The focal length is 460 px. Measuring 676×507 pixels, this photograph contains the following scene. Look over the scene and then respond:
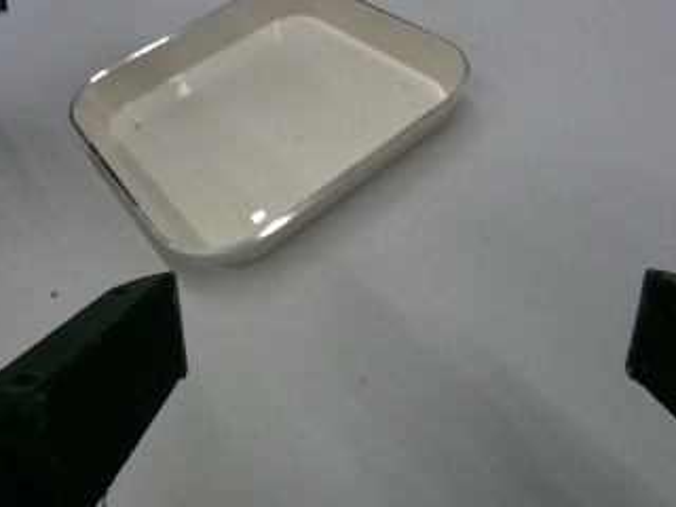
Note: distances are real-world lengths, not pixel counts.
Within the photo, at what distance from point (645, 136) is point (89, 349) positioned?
0.673ft

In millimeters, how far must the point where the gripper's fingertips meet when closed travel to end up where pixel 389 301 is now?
48

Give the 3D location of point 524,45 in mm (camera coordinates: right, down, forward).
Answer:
(94, -104, 224)

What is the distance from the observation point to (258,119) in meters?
0.222

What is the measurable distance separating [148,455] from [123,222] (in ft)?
0.331

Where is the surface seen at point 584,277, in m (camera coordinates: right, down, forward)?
(0.083, 0.008, 0.150)

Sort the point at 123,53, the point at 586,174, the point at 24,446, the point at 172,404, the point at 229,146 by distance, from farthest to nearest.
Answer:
the point at 123,53 > the point at 229,146 > the point at 586,174 > the point at 172,404 > the point at 24,446

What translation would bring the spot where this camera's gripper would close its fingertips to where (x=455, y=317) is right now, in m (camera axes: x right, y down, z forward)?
(0.024, 0.015, 0.038)

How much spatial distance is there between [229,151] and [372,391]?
12.9 cm

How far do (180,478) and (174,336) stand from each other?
72 millimetres

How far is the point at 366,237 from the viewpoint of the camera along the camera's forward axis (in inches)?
6.89

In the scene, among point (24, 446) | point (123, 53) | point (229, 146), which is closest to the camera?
point (24, 446)

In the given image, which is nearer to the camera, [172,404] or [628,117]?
[172,404]

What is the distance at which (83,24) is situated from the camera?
0.316m

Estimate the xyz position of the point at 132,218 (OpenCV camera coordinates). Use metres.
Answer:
(-0.088, -0.015, 0.202)

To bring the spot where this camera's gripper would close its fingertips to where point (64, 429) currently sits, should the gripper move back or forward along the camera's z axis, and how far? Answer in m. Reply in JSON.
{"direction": "back", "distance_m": 0.051}

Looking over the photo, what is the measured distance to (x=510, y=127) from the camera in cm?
19.4

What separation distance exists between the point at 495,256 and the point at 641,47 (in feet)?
0.464

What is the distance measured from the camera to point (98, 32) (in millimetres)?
306

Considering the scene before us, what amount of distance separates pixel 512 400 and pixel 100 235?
0.569 ft

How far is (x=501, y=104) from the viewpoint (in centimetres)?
20.3

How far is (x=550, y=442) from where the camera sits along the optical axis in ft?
0.408

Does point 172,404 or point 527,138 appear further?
point 527,138

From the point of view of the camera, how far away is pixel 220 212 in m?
0.192

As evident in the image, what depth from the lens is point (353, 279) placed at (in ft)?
0.543

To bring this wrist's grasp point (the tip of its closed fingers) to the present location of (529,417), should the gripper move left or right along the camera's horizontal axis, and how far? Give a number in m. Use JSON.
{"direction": "right", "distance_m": 0.040}

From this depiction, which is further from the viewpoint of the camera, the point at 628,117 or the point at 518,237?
the point at 628,117
